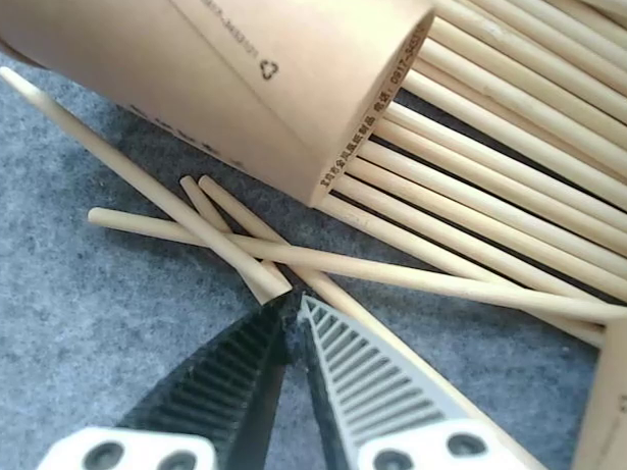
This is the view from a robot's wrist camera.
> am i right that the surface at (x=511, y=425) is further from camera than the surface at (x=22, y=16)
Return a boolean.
True
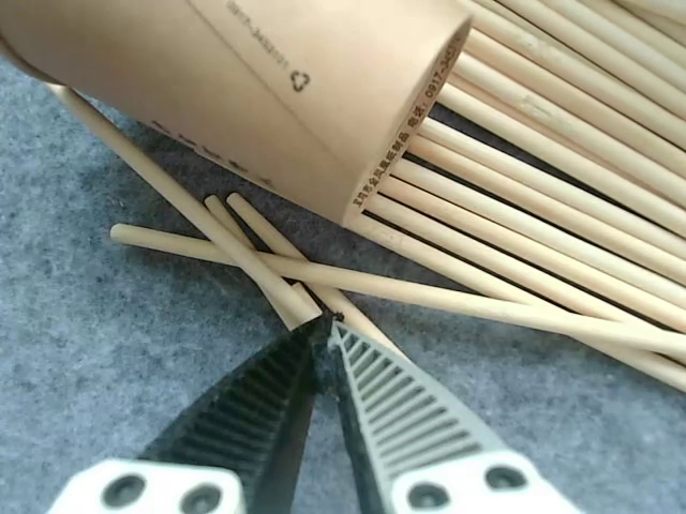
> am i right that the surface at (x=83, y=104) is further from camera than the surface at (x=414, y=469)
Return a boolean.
True
